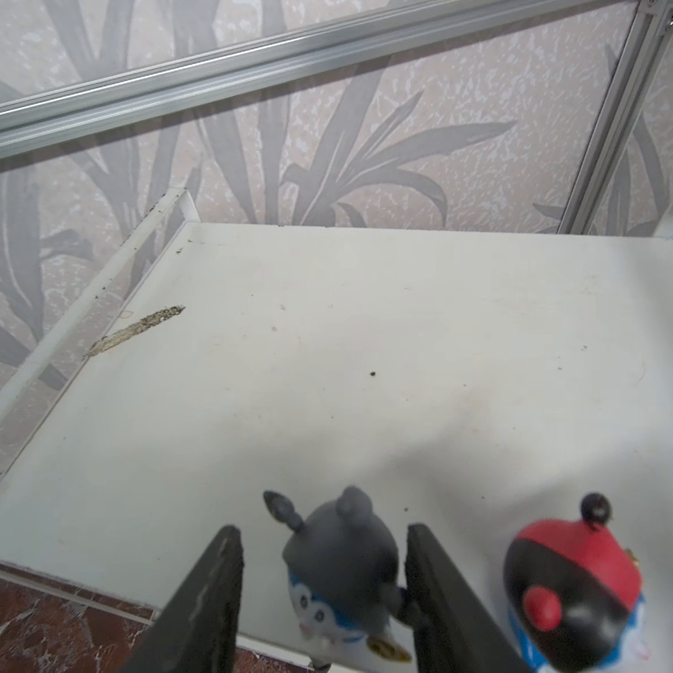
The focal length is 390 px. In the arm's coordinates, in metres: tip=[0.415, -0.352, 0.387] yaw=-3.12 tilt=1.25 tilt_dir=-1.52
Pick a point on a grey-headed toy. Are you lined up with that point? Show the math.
Grey-headed toy: at (342, 563)
Spot straight below the gripper: (320, 550)
Error right in the image ≈ 0.006 m
Error up in the image ≈ -0.004 m
Image right, in the arm's axes = (cos(yaw), sin(yaw)) = (cos(-3.12), sin(-3.12)) = (-1.000, -0.022)
Image up, in the arm's axes = (-sin(yaw), cos(yaw)) = (0.022, -1.000)
Move = error right × image right + error up × image up = 0.006 × (-1.000, -0.022) + (-0.004) × (0.022, -1.000) = (-0.006, 0.004) m
New position = tip + move = (0.415, -0.352) + (-0.006, 0.004) = (0.409, -0.348) m
Length of the move = √((-0.006)² + 0.004²) = 0.007 m
Lined up (within 0.02 m)? 0.007 < 0.02, so yes
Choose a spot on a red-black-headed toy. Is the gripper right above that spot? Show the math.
Red-black-headed toy: at (573, 580)
Spot straight below the gripper: (320, 550)
Error right in the image ≈ 0.054 m
Error up in the image ≈ -0.009 m
Image right, in the arm's axes = (cos(yaw), sin(yaw)) = (cos(-3.12), sin(-3.12)) = (-1.000, -0.022)
Image up, in the arm's axes = (-sin(yaw), cos(yaw)) = (0.022, -1.000)
Move = error right × image right + error up × image up = 0.054 × (-1.000, -0.022) + (-0.009) × (0.022, -1.000) = (-0.054, 0.008) m
New position = tip + move = (0.415, -0.352) + (-0.054, 0.008) = (0.361, -0.344) m
Length of the move = √((-0.054)² + 0.008²) = 0.055 m
Lined up (within 0.02 m)? 0.055 ≥ 0.02, so no
